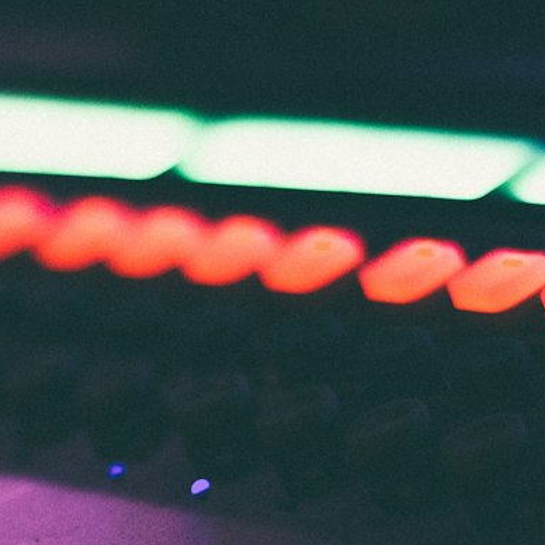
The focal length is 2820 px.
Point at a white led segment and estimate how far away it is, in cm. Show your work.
Pixel: (353, 158)
Edges: (188, 153), (526, 162)
Size in pixels = √((526 - 188)² + (162 - 153)²) = 338 px
Physical size ≈ 8.5 cm
Depth = focal length · physical size / size in pixels = 2820 · 8.5 / 338 = 70.9 cm
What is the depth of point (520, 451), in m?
0.578
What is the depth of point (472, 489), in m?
0.581
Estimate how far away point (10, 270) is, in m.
0.740
